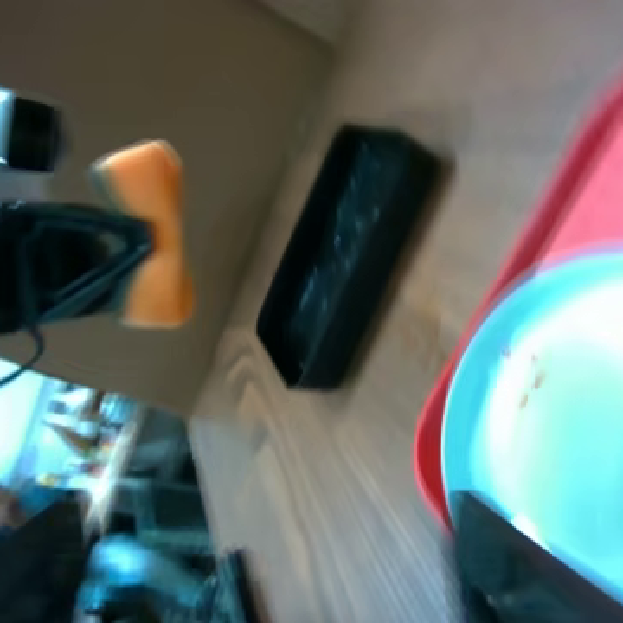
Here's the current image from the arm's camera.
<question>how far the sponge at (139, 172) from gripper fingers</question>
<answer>Roughly 227 mm.</answer>
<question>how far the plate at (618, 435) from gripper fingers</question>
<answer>Roughly 252 mm.</answer>
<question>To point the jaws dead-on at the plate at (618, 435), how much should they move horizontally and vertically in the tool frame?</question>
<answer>Right by 172 mm and down by 100 mm.</answer>
